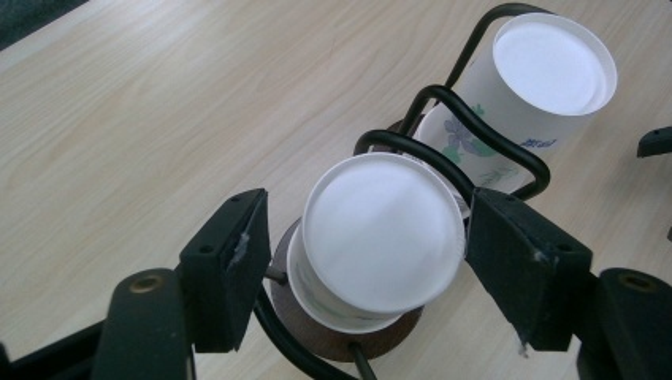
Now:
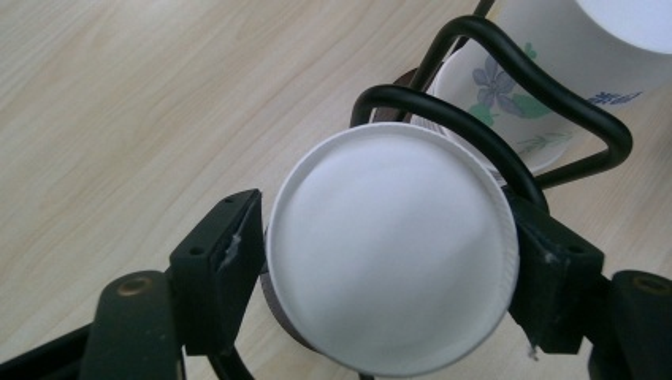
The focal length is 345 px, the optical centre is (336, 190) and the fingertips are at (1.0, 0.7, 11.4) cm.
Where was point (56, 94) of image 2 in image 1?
[105, 130]
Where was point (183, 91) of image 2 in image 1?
[210, 131]
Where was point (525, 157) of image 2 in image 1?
[487, 188]
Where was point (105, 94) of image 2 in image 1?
[145, 132]
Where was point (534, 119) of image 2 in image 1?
[488, 157]
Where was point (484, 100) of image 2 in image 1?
[452, 143]
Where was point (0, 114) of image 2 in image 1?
[58, 146]
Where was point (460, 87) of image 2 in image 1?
[436, 134]
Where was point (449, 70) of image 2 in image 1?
[428, 121]
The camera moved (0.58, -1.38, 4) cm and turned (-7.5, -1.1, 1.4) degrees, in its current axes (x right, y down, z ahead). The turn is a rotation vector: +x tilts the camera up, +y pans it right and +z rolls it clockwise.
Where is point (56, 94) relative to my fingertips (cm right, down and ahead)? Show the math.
In image 1: (105, 130)
Lens distortion: small
With the camera's turn undone = (105, 130) rotated by (7.5, 1.1, -1.4) degrees = (106, 89)
Parallax in x = 106 - 56 = 50 px
Pixels from centre = 106 - 336 = -230 px
Depth = (focal length · move right - pixels from centre · move ahead) / parallax = (345 · 0.58 - (-230) · 4) / 50 = (200.1 - (-920)) / 50 = 1120.1 / 50 = 22.4 cm
Right of the camera ≈ -18.4 cm
Down from the camera ≈ -6.3 cm
From the fingertips = (right, down, depth) - fingertips = (-18.4, -6.3, 22.4) - (1.0, 0.7, 11.4) = (-19.4, -7.0, 11.0) cm
Between the fingers? no
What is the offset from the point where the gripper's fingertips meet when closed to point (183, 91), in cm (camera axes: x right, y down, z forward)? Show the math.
In image 1: (210, 131)
Lens distortion: small
With the camera's turn undone = (210, 131) rotated by (7.5, 1.1, -1.4) degrees = (212, 87)
Parallax in x = 212 - 183 = 29 px
Pixels from centre = 212 - 336 = -124 px
Depth = (focal length · move right - pixels from centre · move ahead) / parallax = (345 · 0.58 - (-124) · 4) / 29 = (200.1 - (-496)) / 29 = 696.1 / 29 = 24.0 cm
Right of the camera = (x - centre x) · depth / focal length = (183 - 336) · 24.0 / 345 = -10.6 cm
Down from the camera = (y - centre y) · depth / focal length = (91 - 190) · 24.0 / 345 = -6.9 cm
From the fingertips = (right, down, depth) - fingertips = (-10.6, -6.9, 24.0) - (1.0, 0.7, 11.4) = (-11.6, -7.6, 12.6) cm
Between the fingers? no
